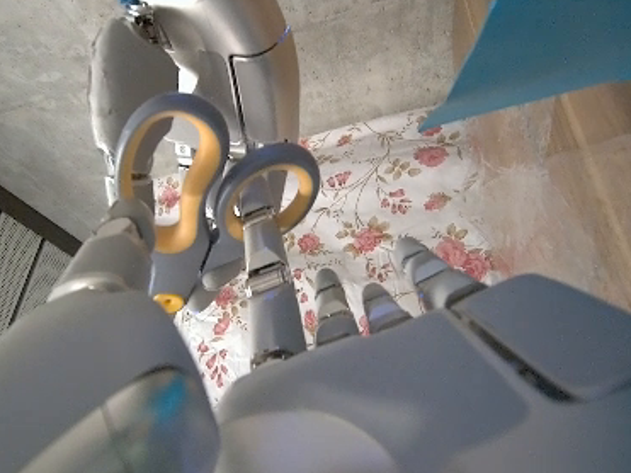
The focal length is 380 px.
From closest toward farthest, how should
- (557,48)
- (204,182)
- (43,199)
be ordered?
(557,48) < (204,182) < (43,199)

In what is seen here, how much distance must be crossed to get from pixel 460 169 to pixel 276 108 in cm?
68.0

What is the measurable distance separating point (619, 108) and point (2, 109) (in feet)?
4.49

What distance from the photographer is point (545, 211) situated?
42.0 centimetres

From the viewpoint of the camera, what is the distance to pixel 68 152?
3.859 ft

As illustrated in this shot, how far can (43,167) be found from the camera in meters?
1.23

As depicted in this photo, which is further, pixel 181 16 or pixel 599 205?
pixel 599 205

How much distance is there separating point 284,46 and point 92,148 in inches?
47.74

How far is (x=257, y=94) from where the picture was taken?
0.653ft

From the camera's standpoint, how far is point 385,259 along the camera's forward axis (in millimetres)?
771

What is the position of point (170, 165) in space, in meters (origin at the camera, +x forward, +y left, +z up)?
(1.214, 0.483, 0.214)

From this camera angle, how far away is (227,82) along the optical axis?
20.0 centimetres

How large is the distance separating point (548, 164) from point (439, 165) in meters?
0.42

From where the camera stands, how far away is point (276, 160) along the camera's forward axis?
15.2 centimetres

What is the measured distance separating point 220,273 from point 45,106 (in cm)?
115.2

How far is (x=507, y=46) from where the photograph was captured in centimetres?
9.8

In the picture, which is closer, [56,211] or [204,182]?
[204,182]

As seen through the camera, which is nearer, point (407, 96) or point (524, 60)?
point (524, 60)

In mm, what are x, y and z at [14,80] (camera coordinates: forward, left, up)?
(950, 814, 386)

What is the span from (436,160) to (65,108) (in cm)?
100.6

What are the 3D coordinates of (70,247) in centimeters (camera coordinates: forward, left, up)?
(158.4, 110.1, -4.6)

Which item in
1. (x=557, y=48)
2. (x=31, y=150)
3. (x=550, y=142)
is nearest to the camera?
(x=557, y=48)

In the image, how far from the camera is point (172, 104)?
137 mm
